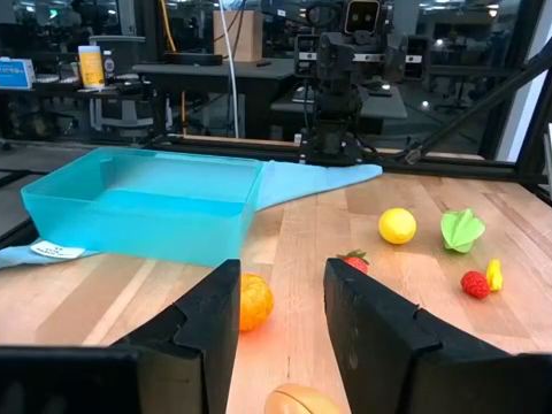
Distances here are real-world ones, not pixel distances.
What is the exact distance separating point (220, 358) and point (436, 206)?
58.0 centimetres

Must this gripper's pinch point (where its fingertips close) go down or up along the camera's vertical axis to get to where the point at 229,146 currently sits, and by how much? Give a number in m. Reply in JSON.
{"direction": "up", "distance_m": 0.148}

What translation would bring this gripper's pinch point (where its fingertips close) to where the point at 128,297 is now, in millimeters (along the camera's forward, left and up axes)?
(234, 143, -66)

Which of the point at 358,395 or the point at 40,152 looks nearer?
the point at 358,395

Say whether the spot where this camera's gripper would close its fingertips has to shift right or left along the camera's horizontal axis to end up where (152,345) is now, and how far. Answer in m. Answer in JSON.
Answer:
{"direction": "left", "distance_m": 0.022}

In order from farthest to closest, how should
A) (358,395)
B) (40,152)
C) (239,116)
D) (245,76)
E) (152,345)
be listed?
(40,152) → (239,116) → (245,76) → (358,395) → (152,345)

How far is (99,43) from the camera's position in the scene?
220.0cm

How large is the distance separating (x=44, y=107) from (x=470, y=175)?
3808 mm

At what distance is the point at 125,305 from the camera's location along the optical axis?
333mm

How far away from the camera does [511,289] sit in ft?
1.308

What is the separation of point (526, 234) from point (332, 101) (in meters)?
0.354

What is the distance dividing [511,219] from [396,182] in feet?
0.608

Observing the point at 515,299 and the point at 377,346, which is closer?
the point at 377,346

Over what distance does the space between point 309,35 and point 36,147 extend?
3719 mm

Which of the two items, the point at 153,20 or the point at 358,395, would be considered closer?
the point at 358,395

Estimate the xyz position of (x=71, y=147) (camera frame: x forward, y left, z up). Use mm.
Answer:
(3413, 1947, 565)

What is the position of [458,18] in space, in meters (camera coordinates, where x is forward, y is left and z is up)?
(3.373, -1.592, 1.651)

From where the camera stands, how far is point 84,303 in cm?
33.0

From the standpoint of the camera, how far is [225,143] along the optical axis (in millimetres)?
800

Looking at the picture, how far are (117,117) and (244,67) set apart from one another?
2122 mm

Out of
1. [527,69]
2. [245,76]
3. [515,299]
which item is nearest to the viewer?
[515,299]

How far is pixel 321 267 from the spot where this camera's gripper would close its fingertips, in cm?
31.0

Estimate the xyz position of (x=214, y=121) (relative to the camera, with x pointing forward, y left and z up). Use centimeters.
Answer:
(292.8, 49.1, 67.8)

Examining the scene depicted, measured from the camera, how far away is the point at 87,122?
11.010 feet

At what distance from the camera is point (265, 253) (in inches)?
17.07

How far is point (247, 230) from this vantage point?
465 millimetres

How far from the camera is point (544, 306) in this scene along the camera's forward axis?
0.376m
